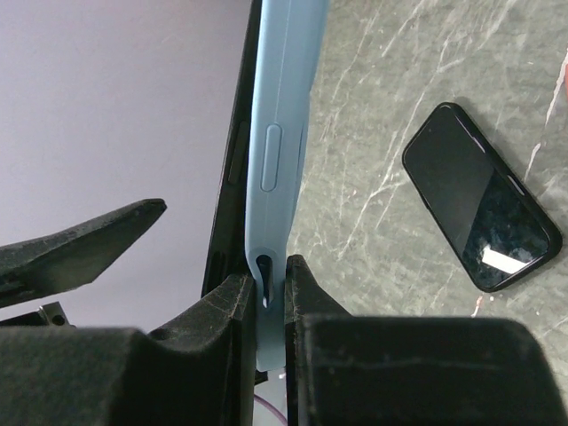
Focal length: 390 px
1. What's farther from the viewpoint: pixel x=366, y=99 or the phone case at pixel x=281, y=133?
pixel x=366, y=99
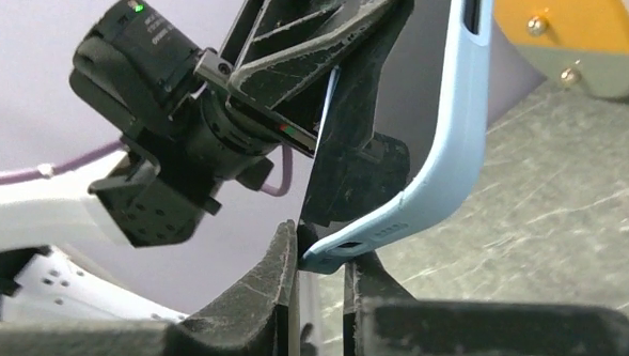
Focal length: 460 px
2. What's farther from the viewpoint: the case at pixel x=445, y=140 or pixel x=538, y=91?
pixel x=538, y=91
